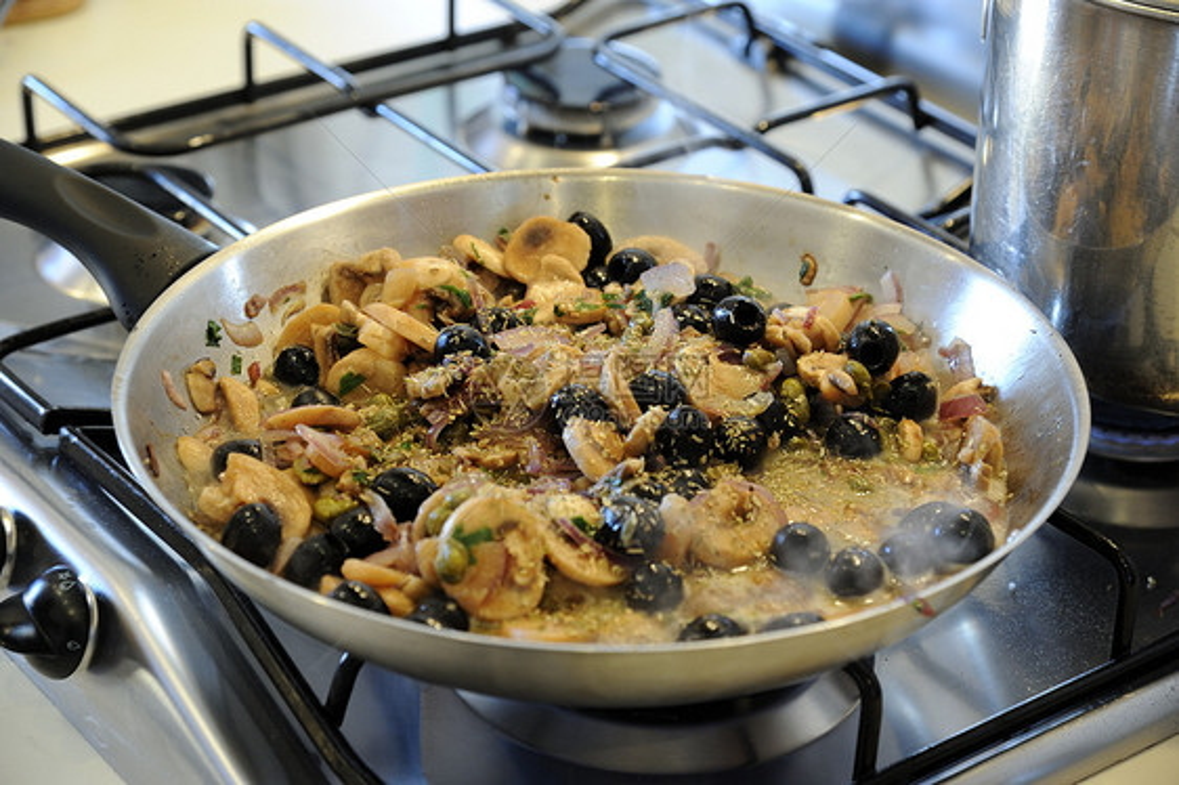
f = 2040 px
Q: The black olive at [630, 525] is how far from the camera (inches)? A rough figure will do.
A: 23 inches.
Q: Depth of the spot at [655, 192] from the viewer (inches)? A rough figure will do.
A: 30 inches.
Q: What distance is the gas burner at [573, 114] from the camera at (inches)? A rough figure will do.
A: 36 inches.
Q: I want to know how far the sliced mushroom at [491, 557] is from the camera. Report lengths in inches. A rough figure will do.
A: 23 inches.
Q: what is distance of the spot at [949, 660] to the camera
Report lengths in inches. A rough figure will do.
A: 25 inches.
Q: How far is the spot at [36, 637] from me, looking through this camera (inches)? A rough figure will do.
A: 24 inches.
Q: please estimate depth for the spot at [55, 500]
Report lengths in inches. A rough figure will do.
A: 26 inches.
